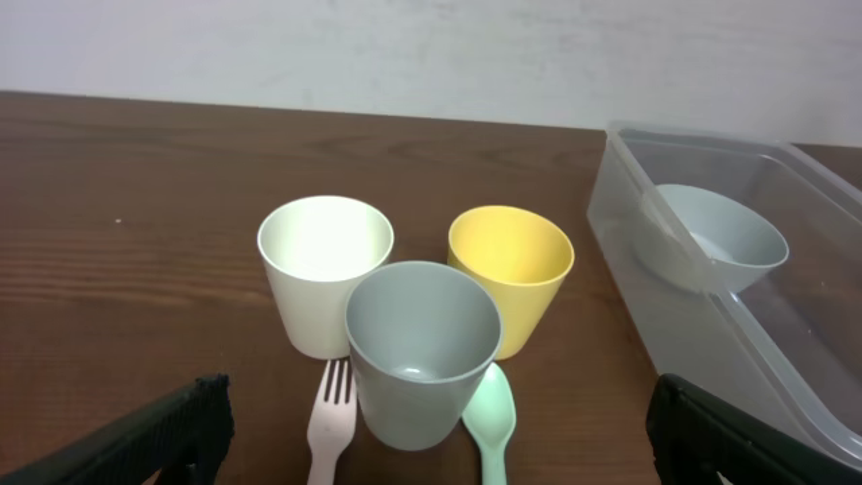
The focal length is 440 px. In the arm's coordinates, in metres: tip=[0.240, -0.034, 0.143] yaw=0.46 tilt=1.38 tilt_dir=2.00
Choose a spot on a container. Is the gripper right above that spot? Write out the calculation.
Container: at (761, 342)
Where the gripper would land: below the image
Error right in the image ≈ 0.167 m
Error up in the image ≈ 0.081 m
Image right, in the arm's axes = (cos(yaw), sin(yaw)) = (cos(0.46), sin(0.46)) = (0.896, 0.444)
Image up, in the arm's axes = (-sin(yaw), cos(yaw)) = (-0.444, 0.896)
Move = error right * image right + error up * image up = 0.167 * (0.896, 0.444) + 0.081 * (-0.444, 0.896) = (0.114, 0.147) m
Target = tip + move = (0.240, -0.034) + (0.114, 0.147) = (0.354, 0.113) m
Distance to move = sqrt(0.114^2 + 0.147^2) = 0.186 m
Lined up (within 0.02 m)? 0.186 >= 0.02, so no
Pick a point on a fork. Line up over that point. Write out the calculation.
Fork: at (333, 411)
Where the gripper would land: below the image
Error right in the image ≈ -0.039 m
Error up in the image ≈ 0.086 m
Image right, in the arm's axes = (cos(yaw), sin(yaw)) = (cos(0.46), sin(0.46)) = (0.896, 0.444)
Image up, in the arm's axes = (-sin(yaw), cos(yaw)) = (-0.444, 0.896)
Move = error right * image right + error up * image up = -0.039 * (0.896, 0.444) + 0.086 * (-0.444, 0.896) = (-0.073, 0.060) m
Target = tip + move = (0.240, -0.034) + (-0.073, 0.060) = (0.167, 0.026) m
Distance to move = sqrt((-0.073)^2 + 0.060^2) = 0.094 m
Lined up to begin with (within 0.02 m)? 0.094 >= 0.02, so no
